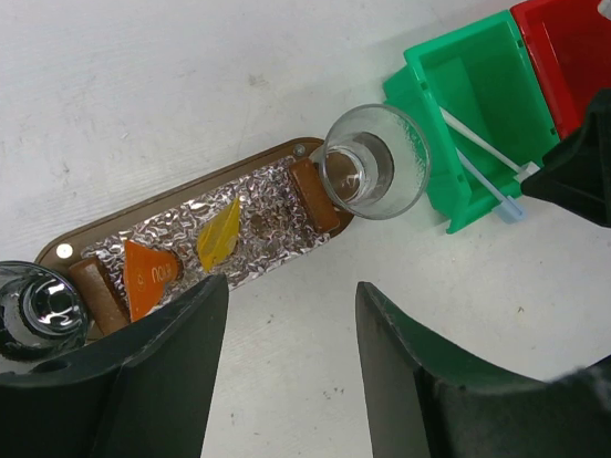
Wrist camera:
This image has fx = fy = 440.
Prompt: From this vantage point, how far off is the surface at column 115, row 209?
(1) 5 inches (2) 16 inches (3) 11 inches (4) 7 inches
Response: 2

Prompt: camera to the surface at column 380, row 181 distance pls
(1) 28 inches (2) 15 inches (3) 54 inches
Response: 2

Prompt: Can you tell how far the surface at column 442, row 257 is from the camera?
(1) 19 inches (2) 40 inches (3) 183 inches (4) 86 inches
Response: 1

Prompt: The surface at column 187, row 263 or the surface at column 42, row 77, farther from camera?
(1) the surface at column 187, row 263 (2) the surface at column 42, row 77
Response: 2

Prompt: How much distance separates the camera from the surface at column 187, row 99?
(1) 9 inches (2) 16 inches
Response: 2

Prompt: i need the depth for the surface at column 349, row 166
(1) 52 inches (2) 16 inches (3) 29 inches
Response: 2

